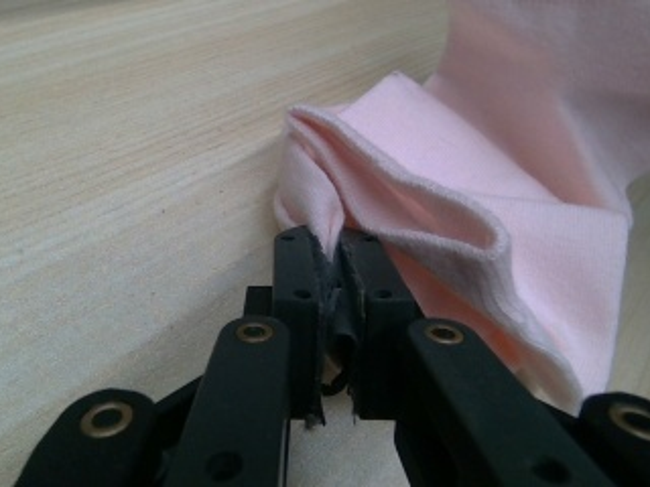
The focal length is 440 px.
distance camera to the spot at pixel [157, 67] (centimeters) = 13.8
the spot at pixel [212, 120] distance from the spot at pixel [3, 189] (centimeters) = 6.1
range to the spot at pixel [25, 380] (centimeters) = 8.2
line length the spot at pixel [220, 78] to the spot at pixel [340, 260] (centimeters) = 9.3
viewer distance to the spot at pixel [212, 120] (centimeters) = 13.5
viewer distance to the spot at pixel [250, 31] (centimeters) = 16.6
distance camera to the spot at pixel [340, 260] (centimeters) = 8.6
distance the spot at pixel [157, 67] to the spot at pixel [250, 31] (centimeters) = 4.5
